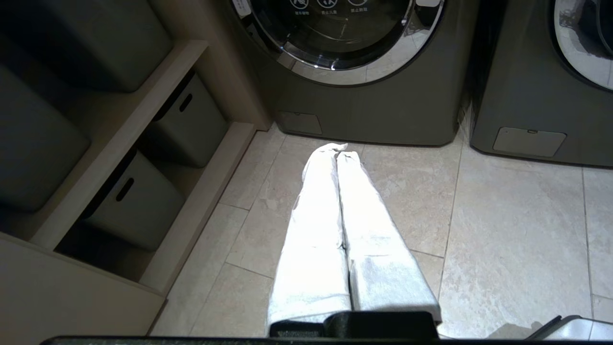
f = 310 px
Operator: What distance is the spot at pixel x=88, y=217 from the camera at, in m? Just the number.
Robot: 0.861
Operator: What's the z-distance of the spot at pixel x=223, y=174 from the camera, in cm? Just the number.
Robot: 128.6
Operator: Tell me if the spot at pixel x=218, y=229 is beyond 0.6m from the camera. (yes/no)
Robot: yes
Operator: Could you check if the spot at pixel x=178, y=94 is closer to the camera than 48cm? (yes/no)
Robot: no
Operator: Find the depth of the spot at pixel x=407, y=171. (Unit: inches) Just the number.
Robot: 43.9
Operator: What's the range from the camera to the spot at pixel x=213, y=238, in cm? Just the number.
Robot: 117.8
